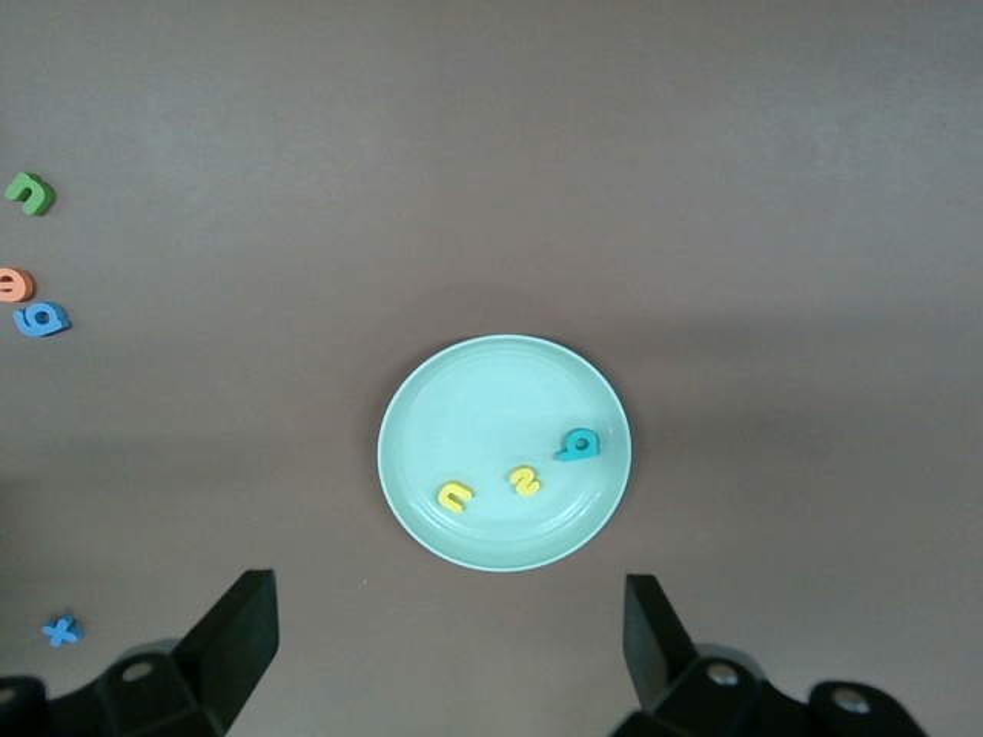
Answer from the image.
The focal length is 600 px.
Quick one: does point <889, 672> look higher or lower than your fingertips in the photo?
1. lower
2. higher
1. lower
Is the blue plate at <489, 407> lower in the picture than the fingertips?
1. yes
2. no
2. no
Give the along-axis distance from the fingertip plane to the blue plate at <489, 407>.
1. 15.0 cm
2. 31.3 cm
2. 31.3 cm
